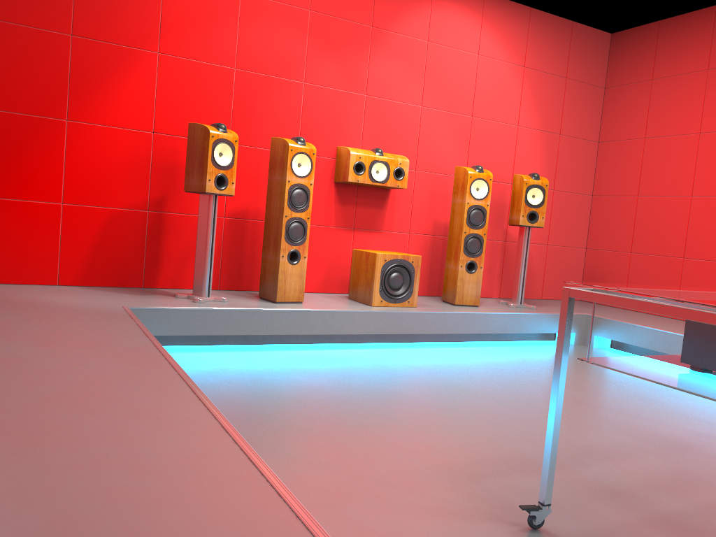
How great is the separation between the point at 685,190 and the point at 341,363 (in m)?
3.35

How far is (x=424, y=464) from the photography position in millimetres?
2111

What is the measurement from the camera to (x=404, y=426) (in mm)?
2498

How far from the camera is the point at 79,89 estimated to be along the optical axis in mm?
3729

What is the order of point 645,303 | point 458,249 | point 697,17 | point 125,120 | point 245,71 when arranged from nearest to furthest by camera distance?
point 645,303 → point 125,120 → point 245,71 → point 458,249 → point 697,17

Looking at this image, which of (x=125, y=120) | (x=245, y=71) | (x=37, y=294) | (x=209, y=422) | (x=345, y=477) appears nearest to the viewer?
(x=209, y=422)

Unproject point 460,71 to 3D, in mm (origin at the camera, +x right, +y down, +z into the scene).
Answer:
(826, -1588, 5001)

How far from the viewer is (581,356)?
14.4 feet

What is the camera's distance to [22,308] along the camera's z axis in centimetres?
294

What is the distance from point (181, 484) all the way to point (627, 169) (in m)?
5.26

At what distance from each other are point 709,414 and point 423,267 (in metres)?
2.40

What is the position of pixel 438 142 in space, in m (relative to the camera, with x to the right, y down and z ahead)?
(0.65, -1.01, 4.97)

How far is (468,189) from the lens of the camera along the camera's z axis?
4.53 m

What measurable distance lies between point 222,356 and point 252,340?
1.33 feet

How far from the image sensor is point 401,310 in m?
4.10

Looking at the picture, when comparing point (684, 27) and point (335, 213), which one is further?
point (684, 27)

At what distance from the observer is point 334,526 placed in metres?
1.63

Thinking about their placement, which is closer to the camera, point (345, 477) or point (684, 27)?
point (345, 477)

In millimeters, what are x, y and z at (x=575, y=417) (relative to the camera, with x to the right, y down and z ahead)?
(1001, 683, 2851)

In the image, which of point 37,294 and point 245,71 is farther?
point 245,71

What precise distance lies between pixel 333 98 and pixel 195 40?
3.38ft

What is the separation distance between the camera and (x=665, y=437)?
267 centimetres

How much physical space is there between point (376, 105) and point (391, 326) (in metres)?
1.73
